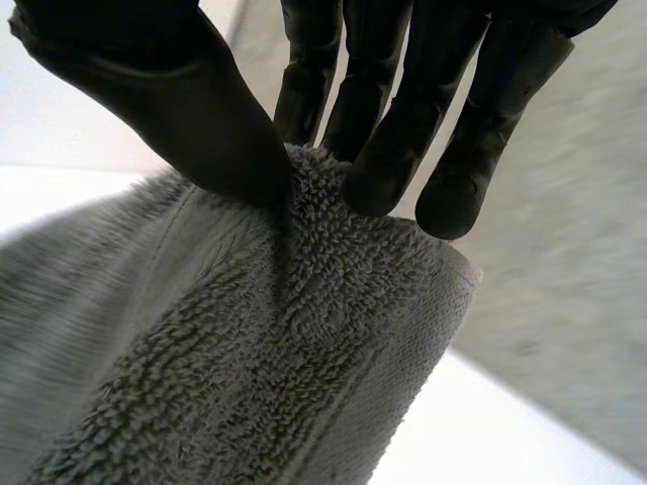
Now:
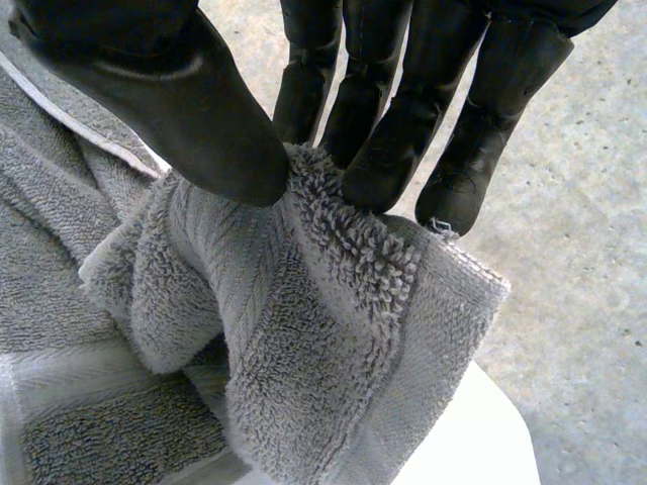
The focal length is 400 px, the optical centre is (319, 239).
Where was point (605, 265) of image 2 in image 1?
out of view
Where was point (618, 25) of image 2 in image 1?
out of view
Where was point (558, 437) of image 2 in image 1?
out of view
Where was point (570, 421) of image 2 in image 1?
out of view
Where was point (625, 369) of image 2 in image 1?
out of view
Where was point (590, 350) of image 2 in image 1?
out of view
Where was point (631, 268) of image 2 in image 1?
out of view
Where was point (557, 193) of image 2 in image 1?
out of view
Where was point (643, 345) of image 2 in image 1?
out of view
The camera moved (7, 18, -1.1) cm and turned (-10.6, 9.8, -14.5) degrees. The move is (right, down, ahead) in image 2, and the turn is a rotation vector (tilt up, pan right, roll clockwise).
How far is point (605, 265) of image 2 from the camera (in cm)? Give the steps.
Same point in image 1: out of view, so can't triangulate
Estimated depth ≈ 59.1 cm
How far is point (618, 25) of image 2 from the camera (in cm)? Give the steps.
Same point in image 1: out of view, so can't triangulate
Estimated depth ≈ 54.3 cm
